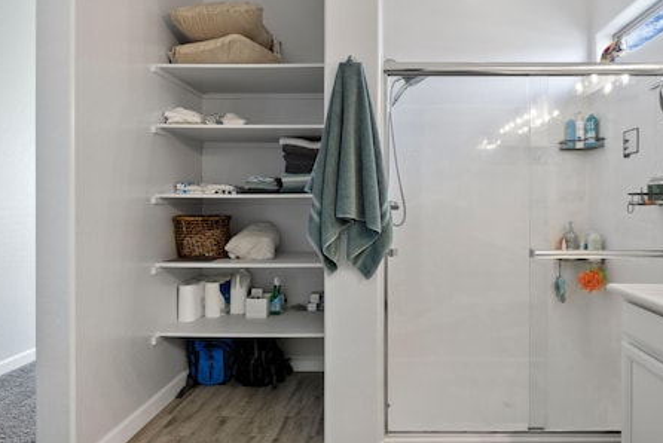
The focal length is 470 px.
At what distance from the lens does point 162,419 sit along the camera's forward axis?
250 centimetres

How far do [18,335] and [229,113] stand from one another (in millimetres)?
2063

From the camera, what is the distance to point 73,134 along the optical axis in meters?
1.90

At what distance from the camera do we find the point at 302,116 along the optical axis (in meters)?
3.01

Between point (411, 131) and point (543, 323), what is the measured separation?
42.8 inches

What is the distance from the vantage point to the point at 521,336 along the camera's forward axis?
213 centimetres

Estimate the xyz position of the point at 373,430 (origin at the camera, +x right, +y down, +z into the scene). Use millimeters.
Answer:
(180, 849, 1916)

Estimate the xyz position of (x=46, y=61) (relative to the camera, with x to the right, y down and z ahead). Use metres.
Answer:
(-1.05, -0.60, 1.89)

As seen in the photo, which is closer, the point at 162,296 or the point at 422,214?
the point at 422,214

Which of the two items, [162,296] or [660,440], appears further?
[162,296]

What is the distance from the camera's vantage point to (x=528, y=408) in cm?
205

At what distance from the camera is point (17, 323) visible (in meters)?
3.33

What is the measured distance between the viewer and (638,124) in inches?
80.1

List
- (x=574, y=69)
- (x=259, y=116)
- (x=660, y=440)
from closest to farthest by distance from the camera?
(x=660, y=440) → (x=574, y=69) → (x=259, y=116)

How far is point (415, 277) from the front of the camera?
218cm

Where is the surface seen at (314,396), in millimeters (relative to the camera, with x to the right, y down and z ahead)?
(-85, 989, 2706)

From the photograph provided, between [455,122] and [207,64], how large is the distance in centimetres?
133

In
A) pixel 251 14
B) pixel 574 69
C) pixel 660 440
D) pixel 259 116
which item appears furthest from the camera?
pixel 259 116

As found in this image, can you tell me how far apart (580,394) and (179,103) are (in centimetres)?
260

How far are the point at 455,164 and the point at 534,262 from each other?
58 centimetres

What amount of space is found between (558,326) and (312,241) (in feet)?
4.00

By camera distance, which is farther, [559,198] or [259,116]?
[259,116]

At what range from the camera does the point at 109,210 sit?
7.04ft
